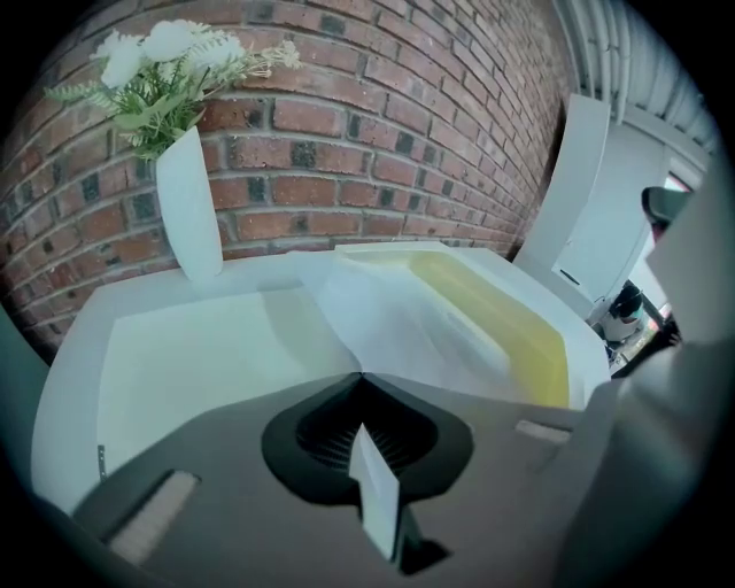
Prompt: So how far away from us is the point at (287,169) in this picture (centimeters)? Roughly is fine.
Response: About 22 centimeters

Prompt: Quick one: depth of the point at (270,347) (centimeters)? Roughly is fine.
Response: About 15 centimeters

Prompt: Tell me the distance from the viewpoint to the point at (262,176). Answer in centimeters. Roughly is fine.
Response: About 21 centimeters

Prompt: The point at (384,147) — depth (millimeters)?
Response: About 270 millimeters

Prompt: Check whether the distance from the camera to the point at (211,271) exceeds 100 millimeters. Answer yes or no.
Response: Yes

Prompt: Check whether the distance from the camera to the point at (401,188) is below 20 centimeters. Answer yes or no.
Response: No

